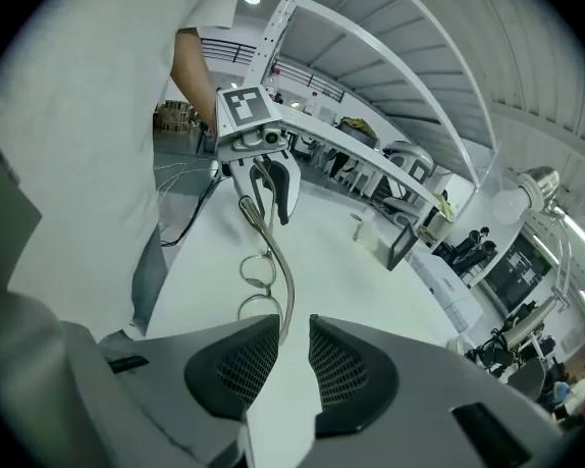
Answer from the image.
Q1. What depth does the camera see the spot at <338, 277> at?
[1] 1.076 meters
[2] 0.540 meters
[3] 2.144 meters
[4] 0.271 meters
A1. 4

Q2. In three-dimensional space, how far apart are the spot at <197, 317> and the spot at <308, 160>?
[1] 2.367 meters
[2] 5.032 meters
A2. 2

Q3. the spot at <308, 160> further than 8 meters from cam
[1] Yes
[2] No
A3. 2

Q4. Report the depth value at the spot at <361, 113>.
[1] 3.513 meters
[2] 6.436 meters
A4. 1

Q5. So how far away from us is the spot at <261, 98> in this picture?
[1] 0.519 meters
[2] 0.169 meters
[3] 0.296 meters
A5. 2

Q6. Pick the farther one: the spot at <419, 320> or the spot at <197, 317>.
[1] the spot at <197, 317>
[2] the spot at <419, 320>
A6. 2

